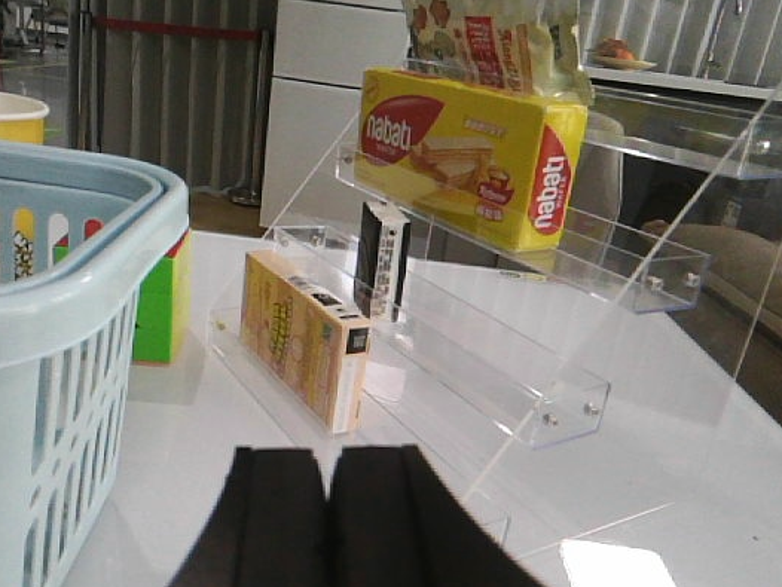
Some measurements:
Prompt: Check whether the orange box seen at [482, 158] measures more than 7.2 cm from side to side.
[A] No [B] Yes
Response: [B]

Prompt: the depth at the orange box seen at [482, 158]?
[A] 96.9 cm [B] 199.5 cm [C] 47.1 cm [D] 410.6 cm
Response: [C]

